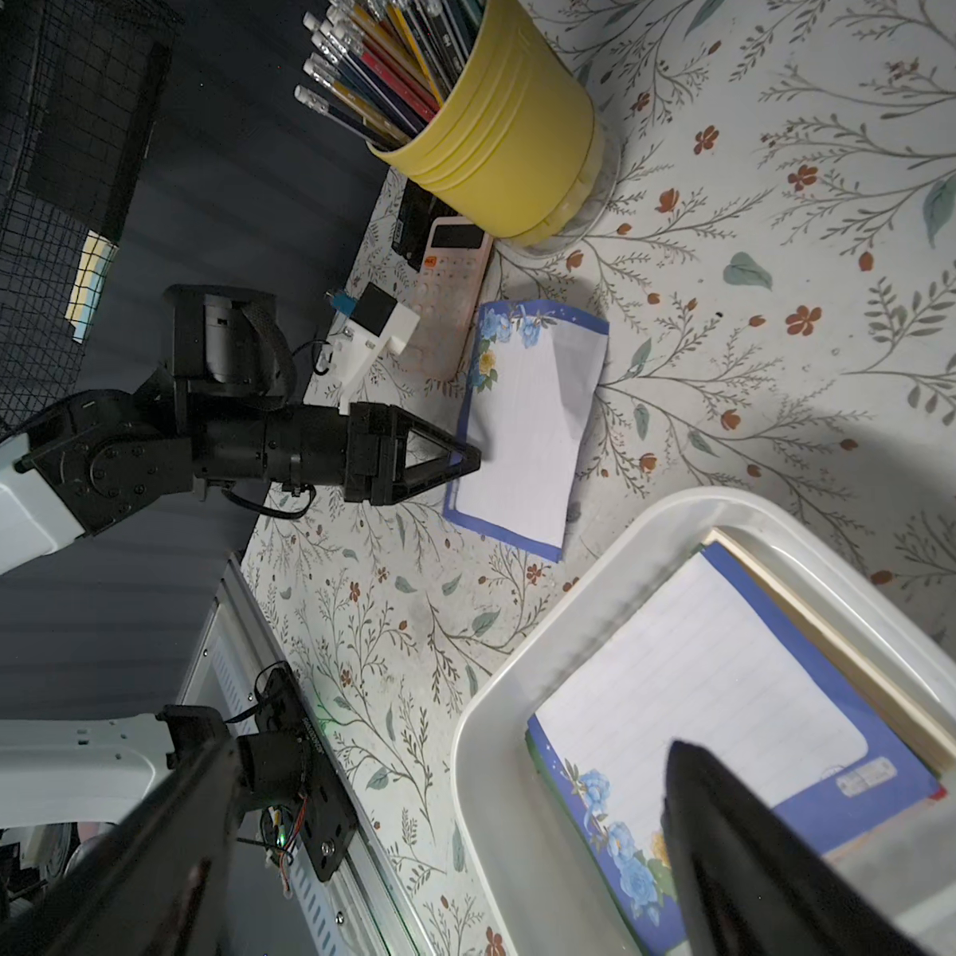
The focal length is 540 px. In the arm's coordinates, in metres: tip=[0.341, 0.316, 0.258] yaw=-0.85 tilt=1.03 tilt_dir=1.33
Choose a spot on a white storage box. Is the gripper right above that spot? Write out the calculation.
White storage box: at (549, 656)
Going straight down, the gripper lands at: (796, 705)
Error right in the picture ~ -0.117 m
Error up in the picture ~ 0.020 m
Picture right, in the arm's axes = (cos(yaw), sin(yaw)) = (cos(-0.85), sin(-0.85)) = (0.660, -0.751)
Picture up, in the arm's axes = (-sin(yaw), cos(yaw)) = (0.751, 0.660)
Move = error right * picture right + error up * picture up = -0.117 * (0.660, -0.751) + 0.020 * (0.751, 0.660) = (-0.062, 0.101) m
Target = tip + move = (0.341, 0.316) + (-0.062, 0.101) = (0.279, 0.417) m
Length of the move = sqrt((-0.062)**2 + 0.101**2) = 0.119 m
Lined up (within 0.02 m)? 0.119 >= 0.02, so no
